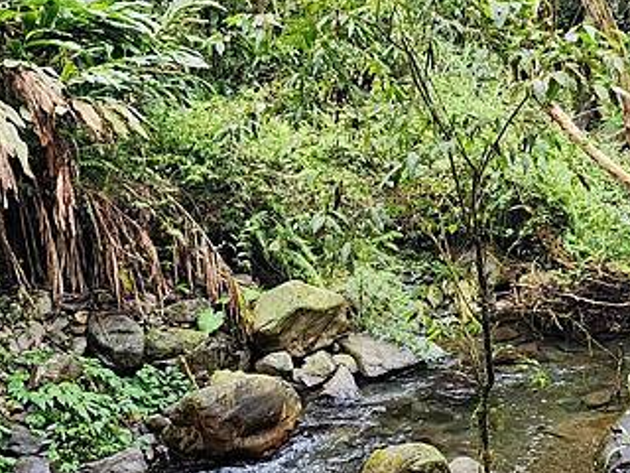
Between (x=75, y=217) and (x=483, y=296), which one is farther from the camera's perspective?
(x=75, y=217)

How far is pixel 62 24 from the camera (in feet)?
24.6

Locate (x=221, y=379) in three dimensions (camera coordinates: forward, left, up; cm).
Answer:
(664, 67, -104)

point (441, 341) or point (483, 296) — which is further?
point (441, 341)

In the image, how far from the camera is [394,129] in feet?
13.6

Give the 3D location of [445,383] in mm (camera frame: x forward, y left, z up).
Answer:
(7683, -1128, -1266)

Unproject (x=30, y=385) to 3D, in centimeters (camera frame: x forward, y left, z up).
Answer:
(657, 198, -105)

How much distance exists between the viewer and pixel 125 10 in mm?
7733

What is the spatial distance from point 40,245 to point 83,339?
0.81m

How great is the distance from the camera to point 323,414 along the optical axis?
23.5ft

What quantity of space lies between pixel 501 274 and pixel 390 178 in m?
5.32

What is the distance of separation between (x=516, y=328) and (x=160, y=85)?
4.01 metres

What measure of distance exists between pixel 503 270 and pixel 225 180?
2.99 meters

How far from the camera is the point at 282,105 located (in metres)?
4.80

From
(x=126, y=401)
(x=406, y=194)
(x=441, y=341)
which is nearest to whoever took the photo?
(x=406, y=194)

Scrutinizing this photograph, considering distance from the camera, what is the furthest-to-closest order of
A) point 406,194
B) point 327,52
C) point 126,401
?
point 126,401
point 406,194
point 327,52

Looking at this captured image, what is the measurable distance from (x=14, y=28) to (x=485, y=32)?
15.3ft

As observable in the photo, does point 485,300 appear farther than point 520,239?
No

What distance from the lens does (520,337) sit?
28.2 feet

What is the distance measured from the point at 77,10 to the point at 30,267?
6.63 ft

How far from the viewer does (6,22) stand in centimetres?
721

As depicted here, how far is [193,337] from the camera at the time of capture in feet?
24.2

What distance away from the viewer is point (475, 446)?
6.44 meters
